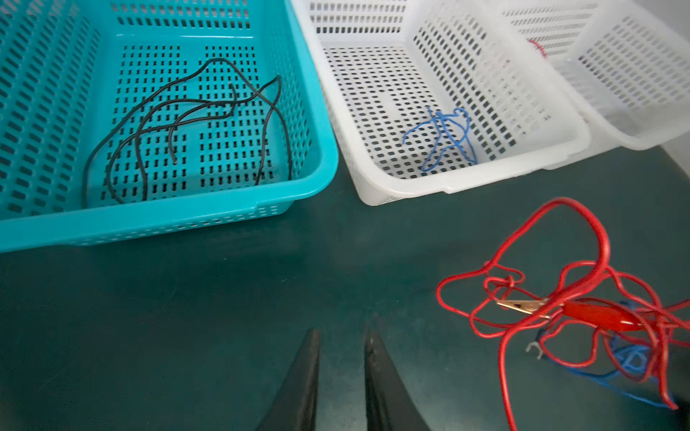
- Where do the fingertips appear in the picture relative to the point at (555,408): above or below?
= above
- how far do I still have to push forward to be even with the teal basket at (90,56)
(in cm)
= 26.9
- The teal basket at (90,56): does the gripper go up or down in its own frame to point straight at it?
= up
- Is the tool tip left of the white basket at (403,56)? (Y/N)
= Y
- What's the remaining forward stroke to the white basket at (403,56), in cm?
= 41.4
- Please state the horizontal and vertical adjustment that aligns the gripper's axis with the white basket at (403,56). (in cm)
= 11.4 right, 11.7 up
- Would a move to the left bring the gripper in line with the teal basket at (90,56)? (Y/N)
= Y
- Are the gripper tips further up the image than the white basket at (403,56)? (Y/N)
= N
